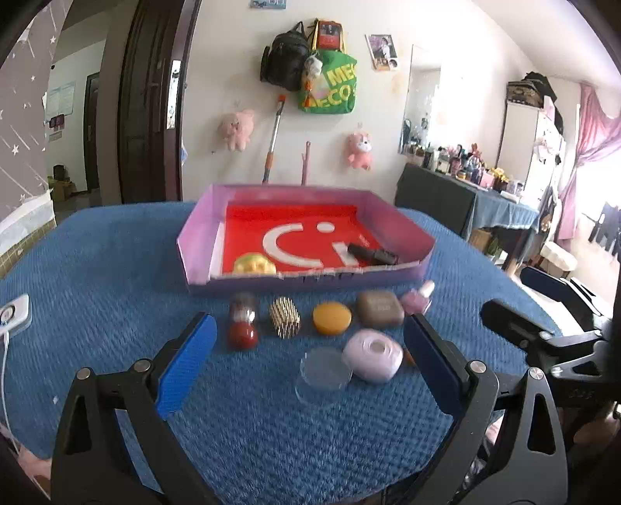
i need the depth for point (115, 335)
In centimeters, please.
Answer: 17.0
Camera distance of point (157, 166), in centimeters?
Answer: 68.1
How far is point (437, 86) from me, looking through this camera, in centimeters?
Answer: 131.4
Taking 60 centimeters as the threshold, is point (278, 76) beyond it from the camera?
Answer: Yep
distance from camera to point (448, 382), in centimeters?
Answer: 6.3
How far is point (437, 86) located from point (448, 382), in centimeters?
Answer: 201.6
